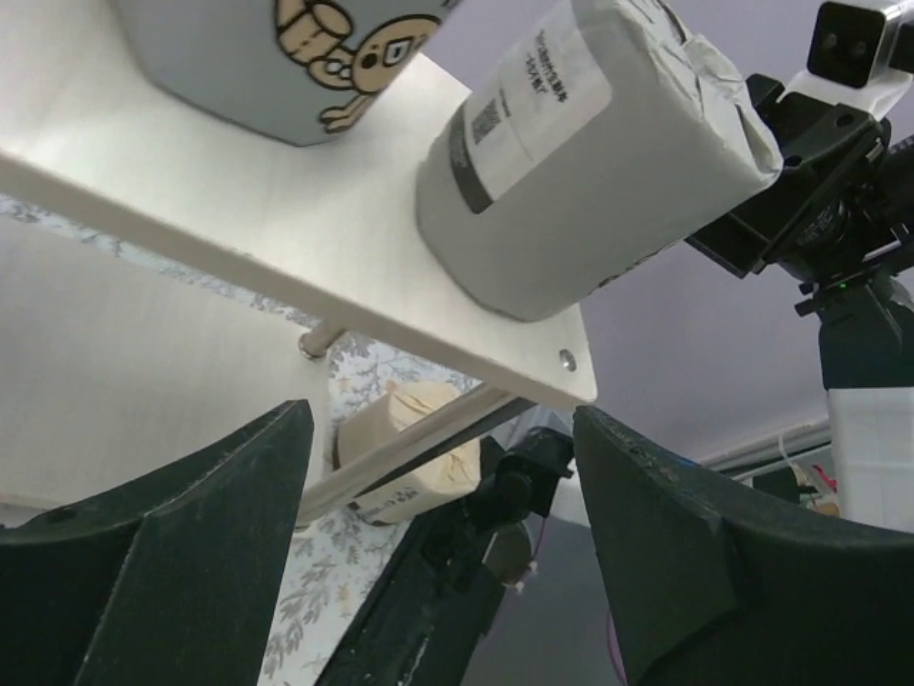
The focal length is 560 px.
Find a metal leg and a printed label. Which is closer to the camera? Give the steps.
Metal leg: at (483, 408), depth ≈ 29.7 cm
Printed label: at (547, 89), depth ≈ 19.3 cm
Compare the depths: 19.3 < 29.7
Closer: printed label
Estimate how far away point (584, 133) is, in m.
0.188
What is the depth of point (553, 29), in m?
0.195
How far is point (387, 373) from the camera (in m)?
0.676
